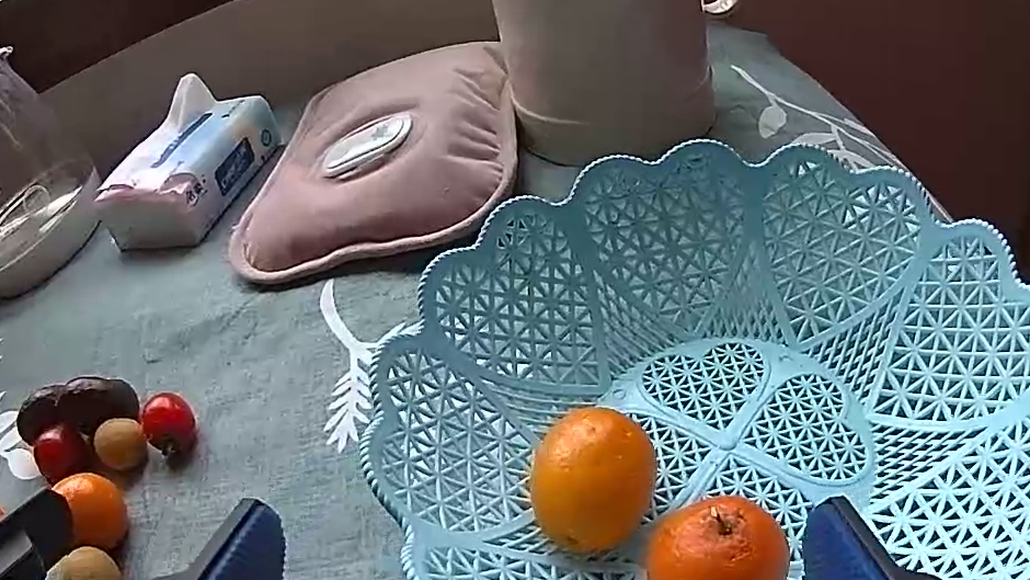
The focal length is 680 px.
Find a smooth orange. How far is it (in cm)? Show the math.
Pixel: (590, 485)
Endpoints: (577, 552), (606, 408)
Apparent size = sqrt((606 - 577)^2 + (552 - 408)^2) = 147 px
Actual size ≈ 4.3 cm
Depth = focal length * actual size / apparent size = 680 * 4.3 / 147 = 19.9 cm
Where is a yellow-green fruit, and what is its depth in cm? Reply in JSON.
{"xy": [91, 573], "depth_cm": 20.7}
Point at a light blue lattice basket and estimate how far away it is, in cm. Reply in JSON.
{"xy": [803, 337], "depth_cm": 24.8}
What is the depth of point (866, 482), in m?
0.20
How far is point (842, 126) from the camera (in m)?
0.36
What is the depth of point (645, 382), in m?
0.25
